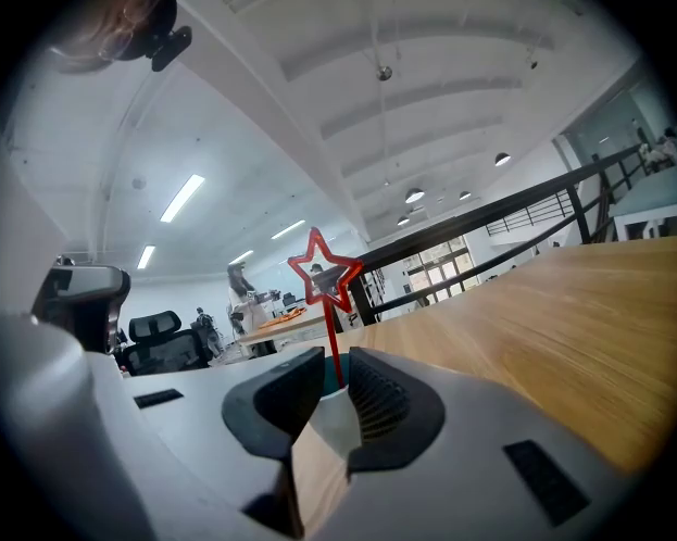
Q1. am i right that point (414, 214) is further from camera than point (202, 251)
A1. yes

Q2. How far does the red star located at (322, 277) lie from the point of view of this shot in cm? A rough figure will do.
A2. 81 centimetres

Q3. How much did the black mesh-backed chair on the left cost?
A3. The photo can't tell us what the chair cost.

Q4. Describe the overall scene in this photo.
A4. A wide-angle view shows a bright indoor space with white walls, a white ceiling and long strip lights, seen over a gripper's dark jaws. A red star-shaped outline on a thin stem stands in front of the jaws, beside a wood-coloured tabletop. Behind it are a dark railing, office chairs and another table with equipment around it.

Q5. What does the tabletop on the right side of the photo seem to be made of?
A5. Wood, or a wood-look material

Q6. How much distance lies between the red star located at (322, 277) and point (373, 180), point to point in cm? A rough figure will do.
A6. 538 centimetres

Q7. If I'm looking through this camera, how far away is point (425, 185) in cm? A rough figure will do.
A7. 599 centimetres

